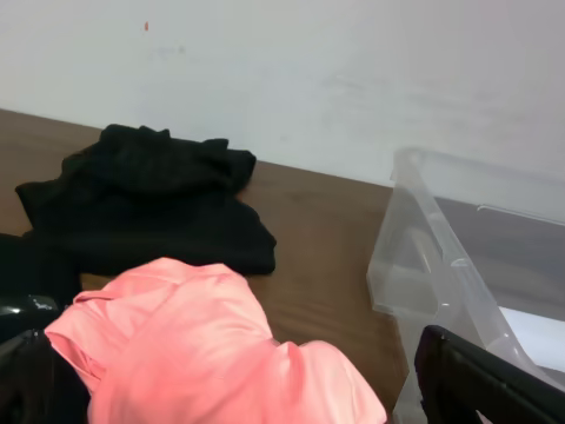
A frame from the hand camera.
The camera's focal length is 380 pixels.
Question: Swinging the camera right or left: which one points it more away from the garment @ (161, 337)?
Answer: right

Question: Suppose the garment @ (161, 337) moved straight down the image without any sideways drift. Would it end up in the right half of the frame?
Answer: no

